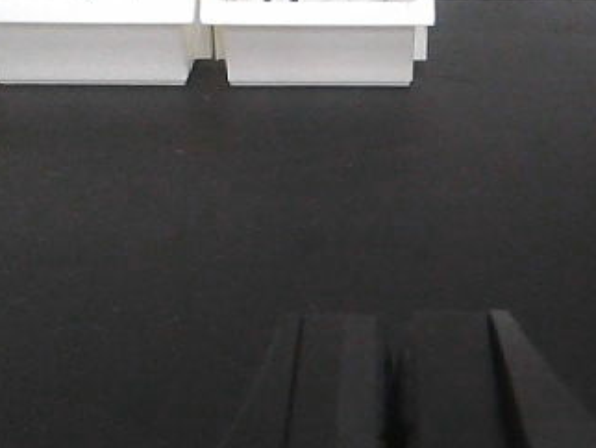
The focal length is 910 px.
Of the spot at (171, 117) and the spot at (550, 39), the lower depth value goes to the spot at (171, 117).
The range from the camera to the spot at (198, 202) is 50.4 centimetres.
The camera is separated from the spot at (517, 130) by 56.9 centimetres.
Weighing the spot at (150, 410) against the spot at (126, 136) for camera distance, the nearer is the spot at (150, 410).
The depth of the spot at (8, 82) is 64.9 centimetres.
